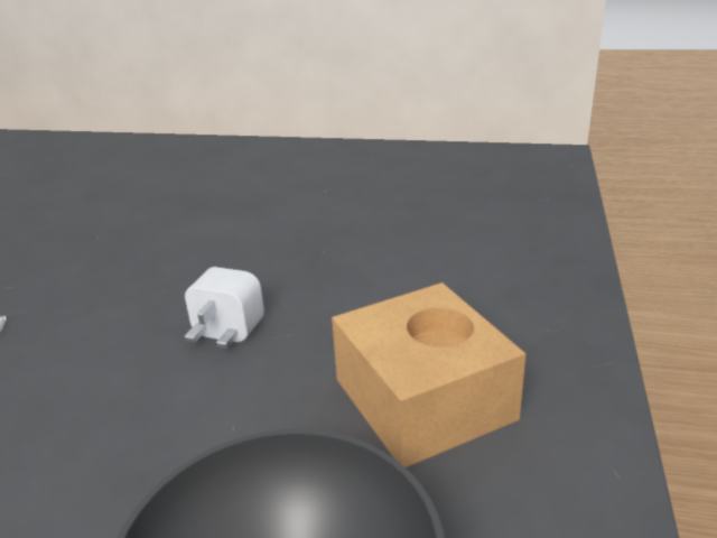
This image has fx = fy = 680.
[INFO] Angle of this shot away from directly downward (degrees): 59°
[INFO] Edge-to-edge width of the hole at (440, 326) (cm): 3.5cm
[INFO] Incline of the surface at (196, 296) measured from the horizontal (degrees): 90°
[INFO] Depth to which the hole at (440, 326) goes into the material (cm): 1.5cm
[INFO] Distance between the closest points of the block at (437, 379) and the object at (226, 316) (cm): 6.7cm
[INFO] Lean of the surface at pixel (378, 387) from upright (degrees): 0°
